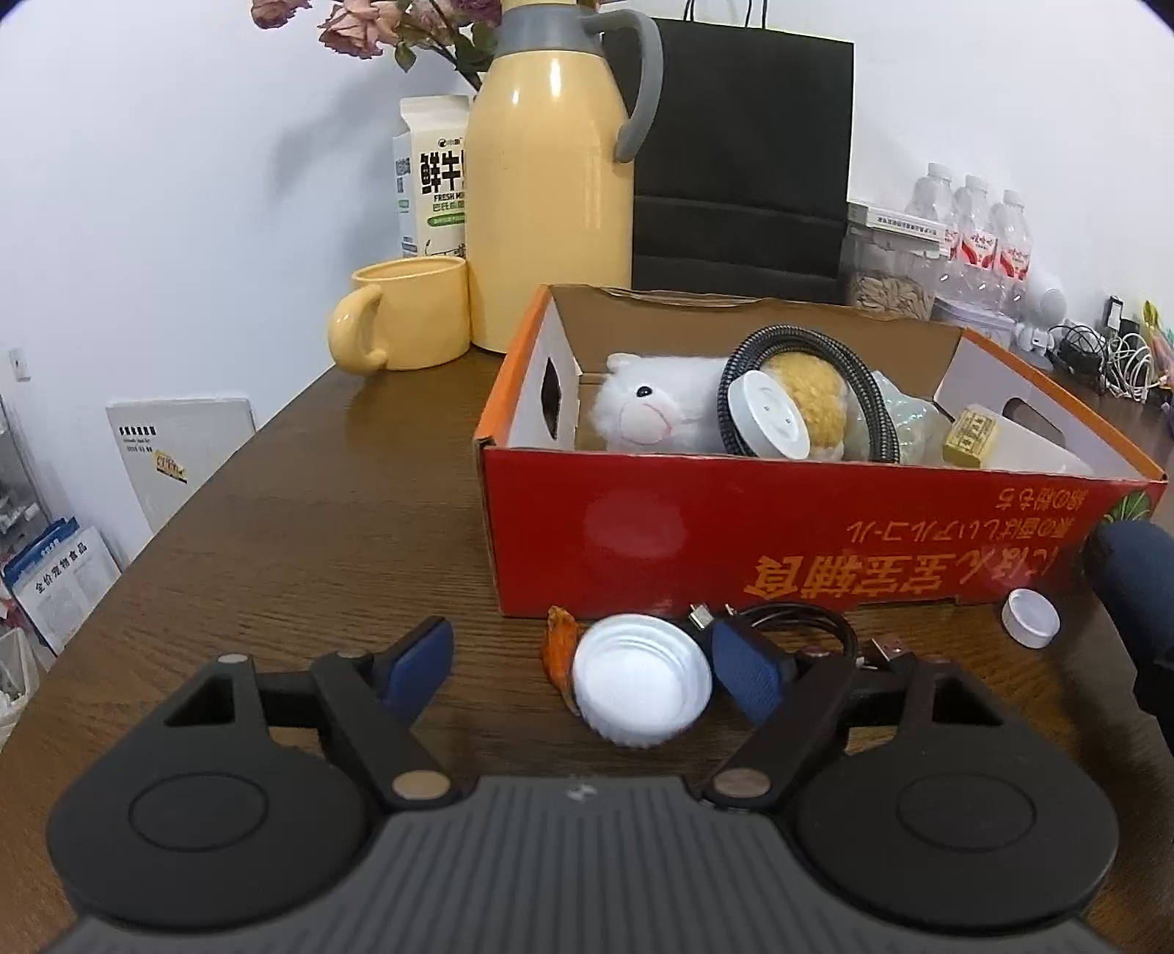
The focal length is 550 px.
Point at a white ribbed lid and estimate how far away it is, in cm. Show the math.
Position in the image: (643, 690)
Opposite edges: (571, 675), (713, 687)
Apparent size = √((713 - 571)² + (687 - 675)²) = 143 px
Physical size ≈ 4.0 cm
Depth = focal length × physical size / apparent size = 550 × 4.0 / 143 = 15.4 cm
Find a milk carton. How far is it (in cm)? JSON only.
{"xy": [434, 184], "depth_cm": 42.5}
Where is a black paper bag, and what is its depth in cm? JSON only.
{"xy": [742, 162], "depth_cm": 45.1}
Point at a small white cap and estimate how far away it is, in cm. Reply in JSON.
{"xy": [1032, 618], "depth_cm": 16.9}
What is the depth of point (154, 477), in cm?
85.7
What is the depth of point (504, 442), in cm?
16.5
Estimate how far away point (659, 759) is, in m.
0.147
